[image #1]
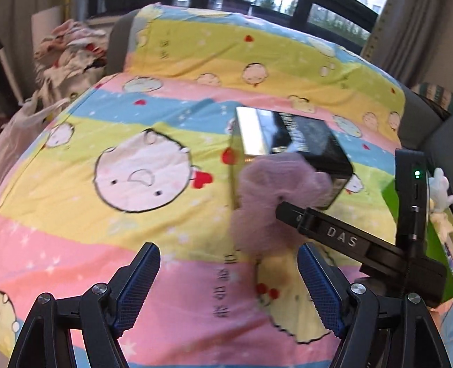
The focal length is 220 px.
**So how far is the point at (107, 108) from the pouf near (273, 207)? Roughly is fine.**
~379 mm.

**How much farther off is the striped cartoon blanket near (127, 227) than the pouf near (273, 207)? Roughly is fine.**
~31 mm.

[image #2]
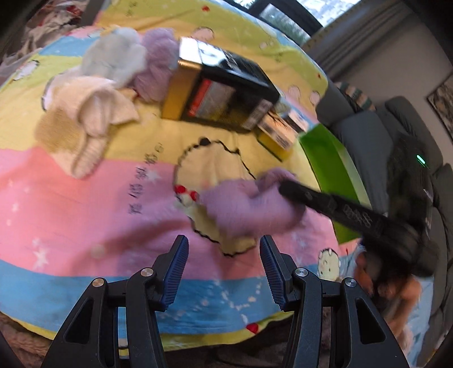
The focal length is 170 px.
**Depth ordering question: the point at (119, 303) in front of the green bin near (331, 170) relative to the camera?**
Yes.

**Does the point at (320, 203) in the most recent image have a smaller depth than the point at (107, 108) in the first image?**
Yes.

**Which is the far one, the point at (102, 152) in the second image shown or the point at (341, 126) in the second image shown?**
The point at (341, 126) in the second image shown.

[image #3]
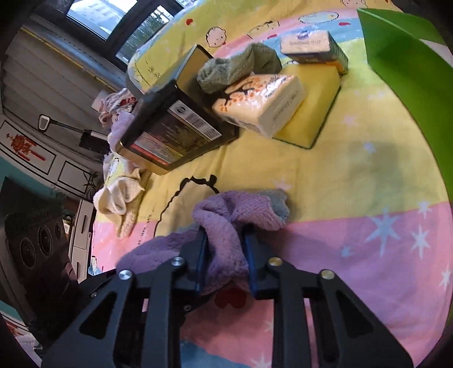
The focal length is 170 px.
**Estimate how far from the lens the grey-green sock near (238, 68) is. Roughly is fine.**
~127 mm.

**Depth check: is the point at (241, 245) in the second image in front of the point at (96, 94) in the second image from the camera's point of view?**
No.

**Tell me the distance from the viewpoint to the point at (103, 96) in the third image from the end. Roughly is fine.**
~397 mm.

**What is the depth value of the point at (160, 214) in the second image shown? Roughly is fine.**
~149 mm.

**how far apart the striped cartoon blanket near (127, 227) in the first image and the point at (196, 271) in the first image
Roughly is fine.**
~98 mm.

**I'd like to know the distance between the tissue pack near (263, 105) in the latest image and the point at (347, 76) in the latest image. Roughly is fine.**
~126 mm.

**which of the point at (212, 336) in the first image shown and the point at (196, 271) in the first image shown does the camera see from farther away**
The point at (196, 271) in the first image shown.

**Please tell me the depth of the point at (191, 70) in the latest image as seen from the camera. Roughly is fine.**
~145 mm.

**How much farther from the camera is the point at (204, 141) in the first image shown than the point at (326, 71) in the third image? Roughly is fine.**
250 mm.

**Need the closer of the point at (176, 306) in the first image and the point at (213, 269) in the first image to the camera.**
The point at (176, 306) in the first image.

